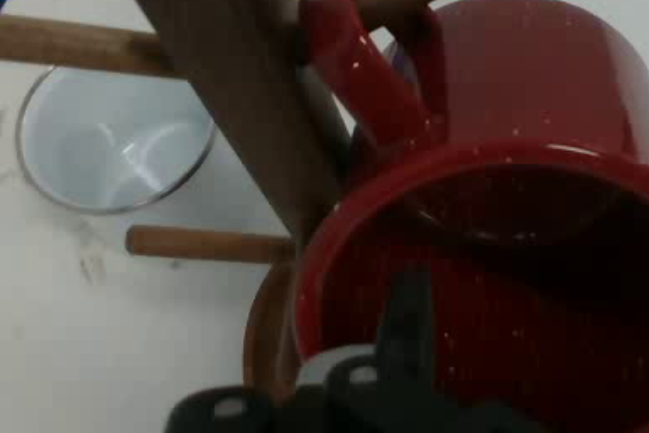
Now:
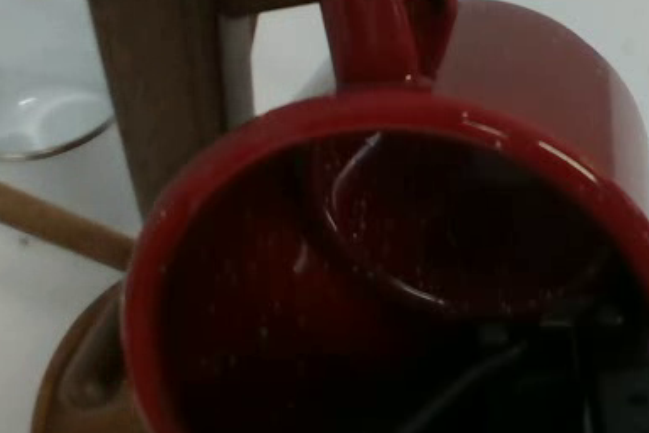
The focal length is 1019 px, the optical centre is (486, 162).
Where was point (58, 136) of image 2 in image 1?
[170, 170]
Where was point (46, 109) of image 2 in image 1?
[147, 149]
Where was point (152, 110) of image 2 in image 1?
[267, 154]
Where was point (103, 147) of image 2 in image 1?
[214, 166]
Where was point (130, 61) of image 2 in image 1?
[240, 126]
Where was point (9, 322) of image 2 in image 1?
[194, 334]
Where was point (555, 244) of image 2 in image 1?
hidden
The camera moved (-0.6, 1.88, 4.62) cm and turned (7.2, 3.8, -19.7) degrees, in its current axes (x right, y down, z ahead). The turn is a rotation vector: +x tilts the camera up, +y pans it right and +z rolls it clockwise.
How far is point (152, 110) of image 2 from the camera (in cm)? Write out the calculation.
Match in image 1: (267, 154)
Lens distortion: small
Corrected for the turn = (267, 154) rotated by (-7.2, -3.8, 19.7) degrees = (190, 194)
Shift in y = 194 - 110 = 84 px
Pixels from centre = 194 - 162 = 32 px
Depth = (focal length * move down - pixels from centre * move ahead) / shift = (1019 * 1.88 - 32 * 4.62) / 84 = (1915.72 - 147.84) / 84 = 1767.88 / 84 = 21.0 cm
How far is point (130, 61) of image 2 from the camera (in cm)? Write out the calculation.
Match in image 1: (240, 126)
Lens distortion: small
Corrected for the turn = (240, 126) rotated by (-7.2, -3.8, 19.7) degrees = (174, 158)
Shift in y = 158 - 61 = 97 px
Pixels from centre = 158 - 162 = -4 px
Depth = (focal length * move down - pixels from centre * move ahead) / shift = (1019 * 1.88 - (-4) * 4.62) / 97 = (1915.72 - (-18.48)) / 97 = 1934.2 / 97 = 19.9 cm
